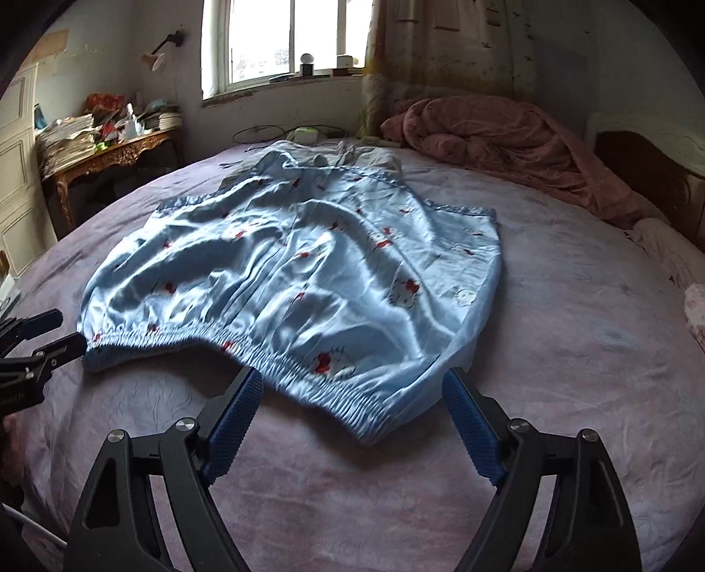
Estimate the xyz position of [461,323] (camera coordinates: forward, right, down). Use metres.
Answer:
(0.190, 0.081, 0.019)

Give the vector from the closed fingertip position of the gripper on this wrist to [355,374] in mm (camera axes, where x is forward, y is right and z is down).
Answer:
(22, 0, 8)

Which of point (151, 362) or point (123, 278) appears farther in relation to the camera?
point (123, 278)

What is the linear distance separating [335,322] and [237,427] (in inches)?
3.89

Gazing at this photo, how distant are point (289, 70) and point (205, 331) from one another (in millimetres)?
1601

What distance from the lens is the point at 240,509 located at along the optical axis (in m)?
0.09

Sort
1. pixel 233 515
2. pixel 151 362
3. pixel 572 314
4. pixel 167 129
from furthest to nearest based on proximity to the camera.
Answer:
pixel 167 129
pixel 572 314
pixel 151 362
pixel 233 515

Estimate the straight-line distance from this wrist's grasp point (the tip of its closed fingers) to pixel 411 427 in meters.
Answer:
0.04

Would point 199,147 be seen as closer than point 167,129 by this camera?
No

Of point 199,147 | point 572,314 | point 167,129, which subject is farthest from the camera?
point 199,147

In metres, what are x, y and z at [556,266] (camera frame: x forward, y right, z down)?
(0.282, 0.268, -0.041)

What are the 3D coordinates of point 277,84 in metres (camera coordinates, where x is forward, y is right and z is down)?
(1.031, -0.383, -1.091)

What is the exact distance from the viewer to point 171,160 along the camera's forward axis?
120.1 centimetres

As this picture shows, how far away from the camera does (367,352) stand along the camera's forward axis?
6.48 inches

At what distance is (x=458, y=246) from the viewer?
0.31 m

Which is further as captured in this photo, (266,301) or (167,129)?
(167,129)

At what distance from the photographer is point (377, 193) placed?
413 millimetres

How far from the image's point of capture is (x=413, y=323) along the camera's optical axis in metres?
0.19

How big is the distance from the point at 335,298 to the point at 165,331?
0.14 m

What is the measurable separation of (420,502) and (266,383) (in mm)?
106

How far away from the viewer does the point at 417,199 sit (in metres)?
0.41

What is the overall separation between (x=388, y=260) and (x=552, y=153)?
0.83 meters

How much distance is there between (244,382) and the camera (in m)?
0.10

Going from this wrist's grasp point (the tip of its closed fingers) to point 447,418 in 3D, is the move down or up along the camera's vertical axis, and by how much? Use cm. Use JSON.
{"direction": "down", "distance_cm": 3.0}

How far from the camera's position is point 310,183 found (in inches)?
15.38

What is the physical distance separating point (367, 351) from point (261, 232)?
192mm

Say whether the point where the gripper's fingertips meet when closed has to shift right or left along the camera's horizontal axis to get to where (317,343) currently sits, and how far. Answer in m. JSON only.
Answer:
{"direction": "left", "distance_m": 0.022}
